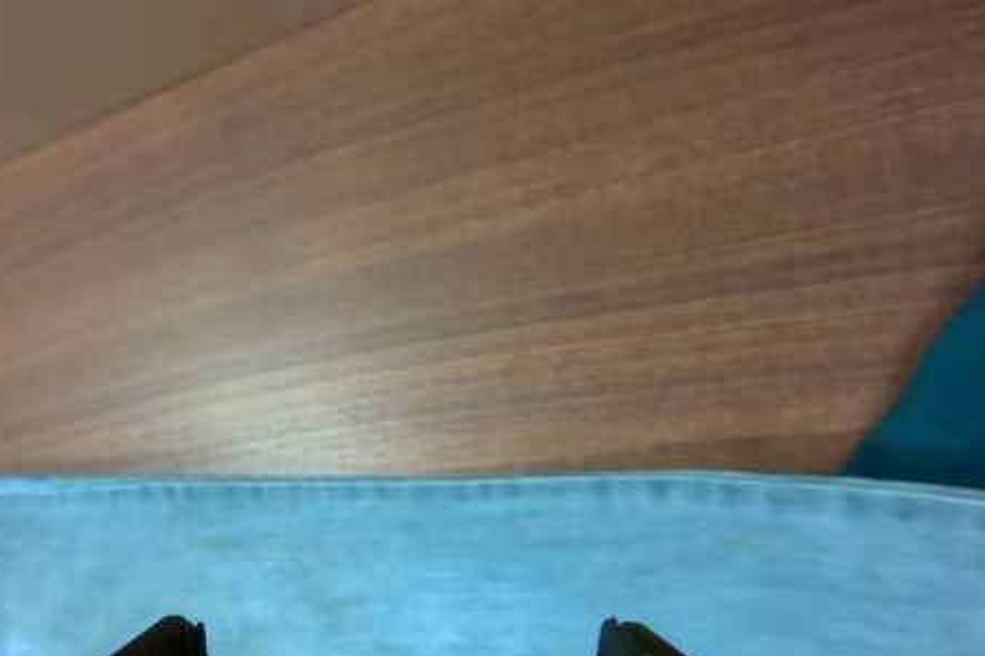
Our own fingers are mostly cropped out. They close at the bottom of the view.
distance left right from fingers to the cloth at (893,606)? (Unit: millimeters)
Right by 187 millimeters.
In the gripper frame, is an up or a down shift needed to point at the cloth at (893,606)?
Down.
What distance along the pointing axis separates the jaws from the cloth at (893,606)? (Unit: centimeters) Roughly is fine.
Approximately 14 centimeters.
